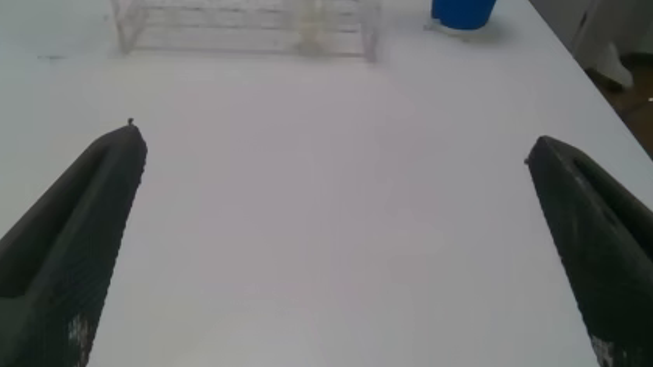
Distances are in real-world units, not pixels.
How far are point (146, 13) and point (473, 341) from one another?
40.8 centimetres

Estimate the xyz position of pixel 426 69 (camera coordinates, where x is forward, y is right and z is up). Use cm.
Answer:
(46.8, 9.2, 10.5)

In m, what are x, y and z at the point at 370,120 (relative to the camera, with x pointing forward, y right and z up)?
(0.407, 0.035, 0.051)

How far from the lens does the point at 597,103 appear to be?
1.472ft

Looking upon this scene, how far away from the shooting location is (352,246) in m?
0.314

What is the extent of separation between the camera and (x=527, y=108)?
434 millimetres

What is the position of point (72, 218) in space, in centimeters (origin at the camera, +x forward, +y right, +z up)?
(8.1, -4.2, -0.6)

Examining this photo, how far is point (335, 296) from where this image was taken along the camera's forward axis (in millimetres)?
288

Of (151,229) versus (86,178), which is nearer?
(86,178)

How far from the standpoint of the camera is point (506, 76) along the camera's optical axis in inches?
18.42

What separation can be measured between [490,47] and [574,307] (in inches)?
11.69

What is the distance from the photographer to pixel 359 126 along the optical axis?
0.401 metres

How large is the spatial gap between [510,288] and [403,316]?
6.9 cm

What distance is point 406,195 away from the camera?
1.148 ft

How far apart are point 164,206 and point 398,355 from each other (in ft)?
0.567

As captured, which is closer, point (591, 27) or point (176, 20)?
point (176, 20)

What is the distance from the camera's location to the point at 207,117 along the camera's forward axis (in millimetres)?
396

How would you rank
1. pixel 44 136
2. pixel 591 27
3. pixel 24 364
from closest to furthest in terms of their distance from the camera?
pixel 24 364 < pixel 44 136 < pixel 591 27

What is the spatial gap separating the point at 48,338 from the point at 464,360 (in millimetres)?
237

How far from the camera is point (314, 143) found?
38.1 cm

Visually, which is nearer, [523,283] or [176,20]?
[523,283]

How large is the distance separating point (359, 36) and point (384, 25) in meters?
0.044

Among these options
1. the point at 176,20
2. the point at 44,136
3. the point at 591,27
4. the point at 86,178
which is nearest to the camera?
the point at 86,178
